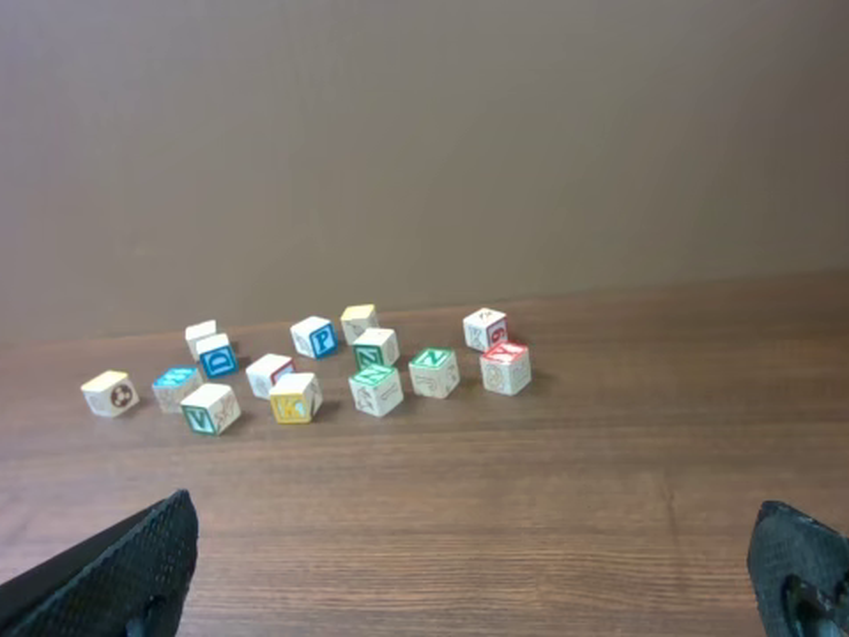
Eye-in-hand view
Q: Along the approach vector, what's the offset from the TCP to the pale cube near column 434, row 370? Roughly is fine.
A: approximately 0.33 meters
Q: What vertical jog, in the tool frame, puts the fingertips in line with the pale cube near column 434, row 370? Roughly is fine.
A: down 0.16 meters
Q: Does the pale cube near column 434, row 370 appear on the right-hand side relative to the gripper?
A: no
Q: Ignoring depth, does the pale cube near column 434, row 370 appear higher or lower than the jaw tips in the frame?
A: higher
